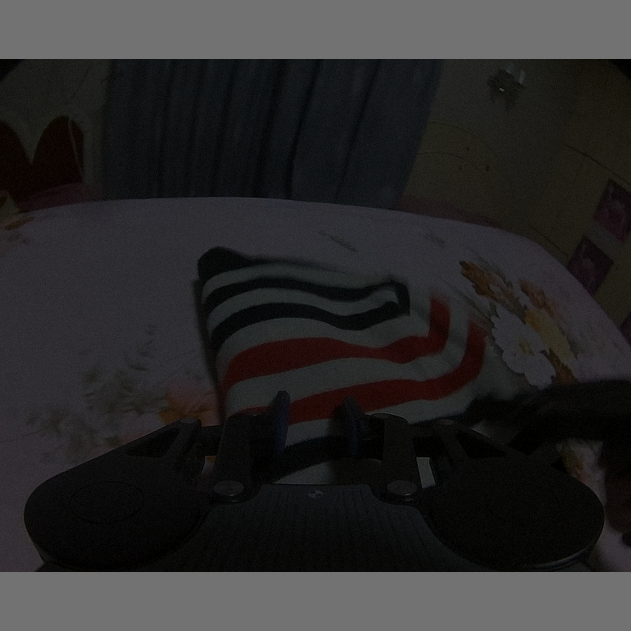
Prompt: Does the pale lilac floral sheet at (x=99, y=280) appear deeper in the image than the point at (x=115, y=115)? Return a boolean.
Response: False

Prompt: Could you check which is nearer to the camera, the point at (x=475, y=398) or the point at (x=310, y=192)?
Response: The point at (x=475, y=398)

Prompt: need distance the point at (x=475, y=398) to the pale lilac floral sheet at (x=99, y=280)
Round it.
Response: About 14 inches

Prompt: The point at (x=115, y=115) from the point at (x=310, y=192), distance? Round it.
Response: About 42 inches

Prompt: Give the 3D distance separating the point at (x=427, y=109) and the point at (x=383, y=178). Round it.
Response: About 20 inches

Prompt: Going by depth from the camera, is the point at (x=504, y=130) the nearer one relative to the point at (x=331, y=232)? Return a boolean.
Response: False

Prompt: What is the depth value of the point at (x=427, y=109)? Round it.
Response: About 46 inches

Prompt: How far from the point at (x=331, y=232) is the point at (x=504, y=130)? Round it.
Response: About 87 inches

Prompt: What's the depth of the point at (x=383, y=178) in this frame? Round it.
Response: About 54 inches

